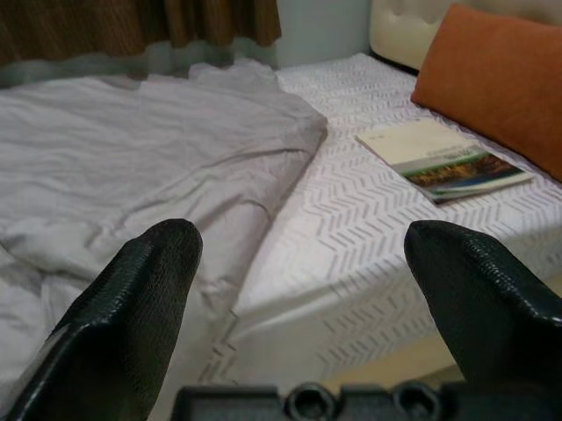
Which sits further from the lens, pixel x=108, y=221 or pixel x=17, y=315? pixel x=108, y=221
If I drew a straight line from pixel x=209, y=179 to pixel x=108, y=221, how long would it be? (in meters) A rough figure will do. 0.16 m
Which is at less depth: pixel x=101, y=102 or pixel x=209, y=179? pixel x=209, y=179
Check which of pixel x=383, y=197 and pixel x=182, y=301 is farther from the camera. pixel x=383, y=197
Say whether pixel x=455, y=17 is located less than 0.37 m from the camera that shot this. no
